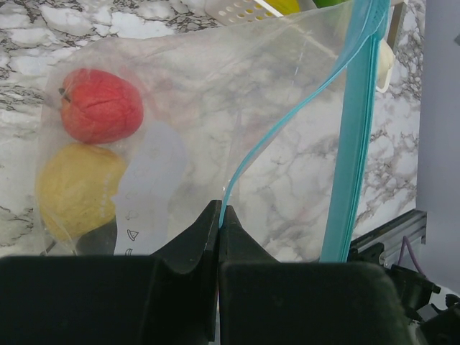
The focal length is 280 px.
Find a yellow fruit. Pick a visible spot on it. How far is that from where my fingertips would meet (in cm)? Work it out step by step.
Where the fingertips would meet: at (219, 211), depth ≈ 14.9 cm
Yellow fruit: at (77, 183), depth ≈ 22.8 cm
Forward = object depth - fingertip depth = 22.8 - 14.9 = 7.9 cm
Right of the fingertips ≈ -12.0 cm
Down from the fingertips ≈ -1.2 cm
Distance = √(forward² + right² + down²) = √(7.9² + (-12.0)² + (-1.2)²) = 14.4 cm
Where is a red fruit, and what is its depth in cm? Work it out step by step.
Position in the image: (103, 111)
Edges: (101, 70), (101, 143)
Apparent span = 143 - 70 = 73 px
Physical span ≈ 6.2 cm
Depth = focal length · physical span / apparent span = 280 · 6.2 / 73 = 23.8 cm
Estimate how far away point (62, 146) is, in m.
0.247
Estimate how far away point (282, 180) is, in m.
0.437
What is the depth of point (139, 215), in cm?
31.3
